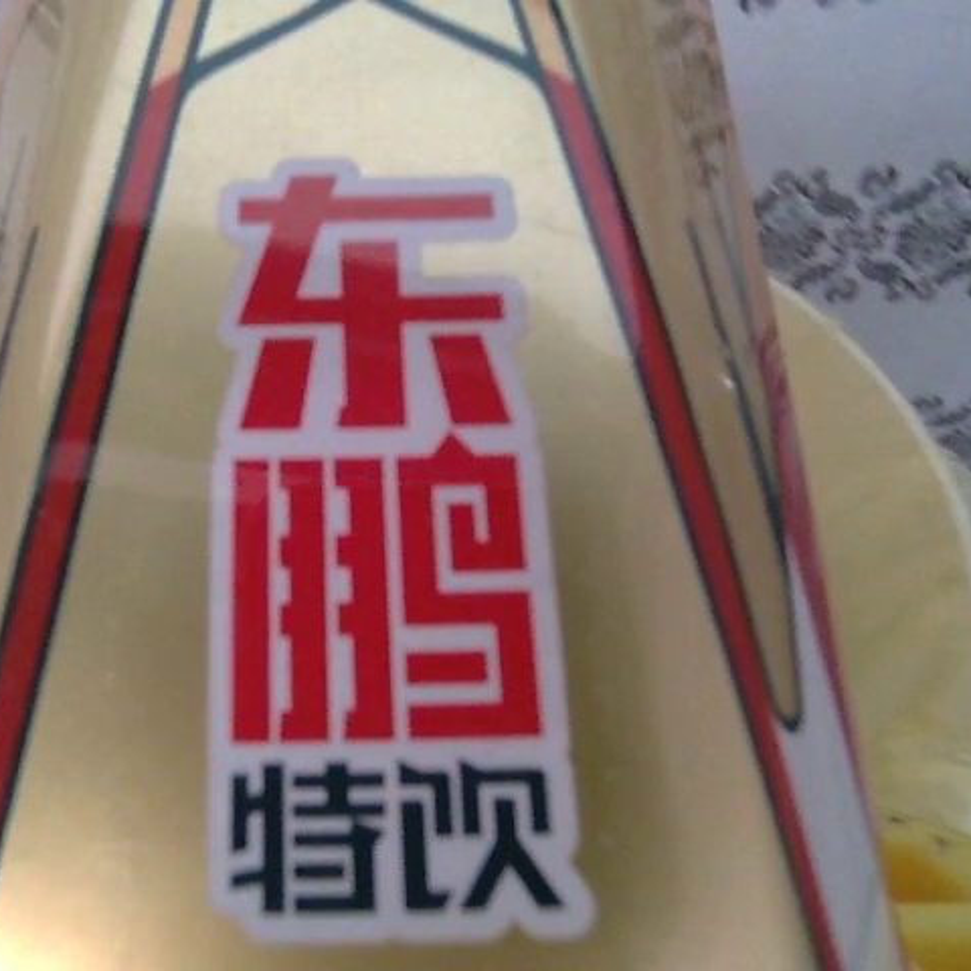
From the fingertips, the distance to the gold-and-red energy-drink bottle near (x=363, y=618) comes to 47 mm.
